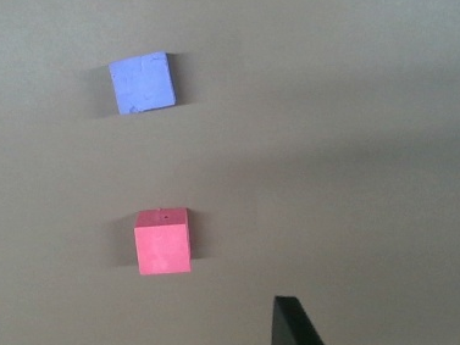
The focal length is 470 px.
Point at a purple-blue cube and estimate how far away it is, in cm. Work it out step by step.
Location: (142, 82)
Edges: (114, 88), (172, 77)
Apparent size = √((172 - 114)² + (88 - 77)²) = 59 px
Physical size ≈ 6.5 cm
Distance from the camera = focal length · physical size / apparent size = 470 · 6.5 / 59 = 51.8 cm
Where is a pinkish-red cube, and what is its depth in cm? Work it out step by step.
Location: (162, 243)
Edges: (160, 208), (164, 273)
Apparent size = √((164 - 160)² + (273 - 208)²) = 65 px
Physical size ≈ 7.9 cm
Distance from the camera = focal length · physical size / apparent size = 470 · 7.9 / 65 = 57.1 cm
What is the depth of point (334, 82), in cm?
56.3
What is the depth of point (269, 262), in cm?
60.6
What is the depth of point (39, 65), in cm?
57.7
